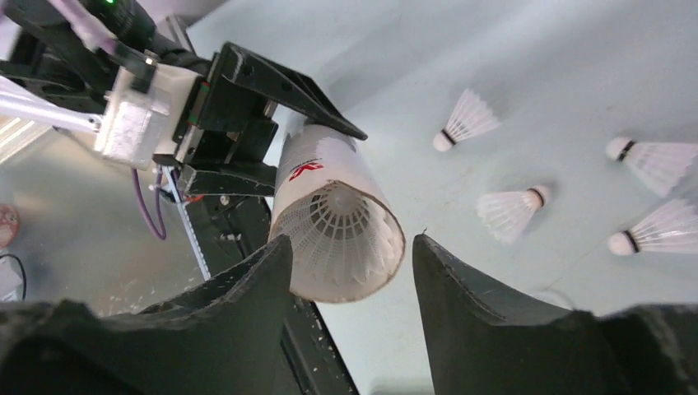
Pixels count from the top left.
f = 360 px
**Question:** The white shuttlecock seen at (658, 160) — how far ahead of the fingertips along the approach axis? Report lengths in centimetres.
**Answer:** 19.3

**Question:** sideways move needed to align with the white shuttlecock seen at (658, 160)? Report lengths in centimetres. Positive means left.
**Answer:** -33.5

